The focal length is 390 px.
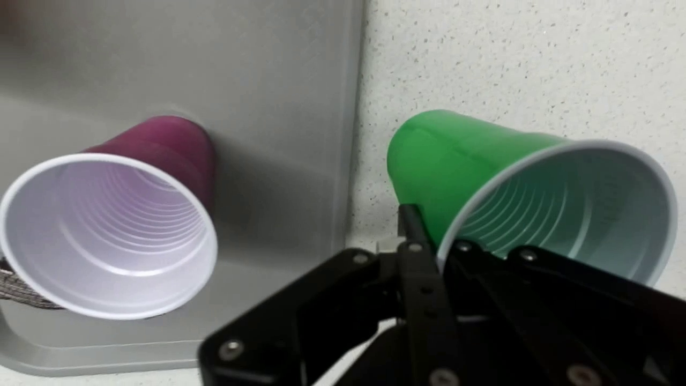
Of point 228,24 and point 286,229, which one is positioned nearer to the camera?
point 228,24

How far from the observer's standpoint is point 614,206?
157 millimetres

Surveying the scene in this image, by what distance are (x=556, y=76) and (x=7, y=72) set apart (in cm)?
38.5

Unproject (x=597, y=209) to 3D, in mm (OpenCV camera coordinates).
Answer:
(106, 9, 164)

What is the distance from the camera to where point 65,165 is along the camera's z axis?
0.169 metres

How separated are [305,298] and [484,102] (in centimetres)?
25.8

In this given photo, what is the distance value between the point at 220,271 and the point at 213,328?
0.226 ft

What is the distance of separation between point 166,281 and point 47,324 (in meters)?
0.212

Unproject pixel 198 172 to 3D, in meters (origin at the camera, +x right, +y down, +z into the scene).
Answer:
(-0.080, -0.008, 0.211)

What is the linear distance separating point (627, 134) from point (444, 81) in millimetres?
177

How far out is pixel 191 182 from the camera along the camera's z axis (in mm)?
190

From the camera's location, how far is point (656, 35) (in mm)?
301

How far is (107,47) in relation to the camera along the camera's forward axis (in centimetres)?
25.2

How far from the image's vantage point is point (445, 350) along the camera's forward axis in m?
0.077

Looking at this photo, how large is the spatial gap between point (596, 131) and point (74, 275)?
388 millimetres

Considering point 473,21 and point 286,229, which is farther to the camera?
point 286,229

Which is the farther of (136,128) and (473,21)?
(473,21)

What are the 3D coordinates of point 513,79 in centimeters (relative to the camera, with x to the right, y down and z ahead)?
(12.9, -8.5, 30.3)

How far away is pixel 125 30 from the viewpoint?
24.9cm

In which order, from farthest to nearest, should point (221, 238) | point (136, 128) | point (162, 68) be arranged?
1. point (221, 238)
2. point (162, 68)
3. point (136, 128)

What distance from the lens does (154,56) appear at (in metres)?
0.258

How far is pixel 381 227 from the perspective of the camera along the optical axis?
34.9cm

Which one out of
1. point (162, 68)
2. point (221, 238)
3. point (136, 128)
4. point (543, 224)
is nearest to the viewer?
point (543, 224)
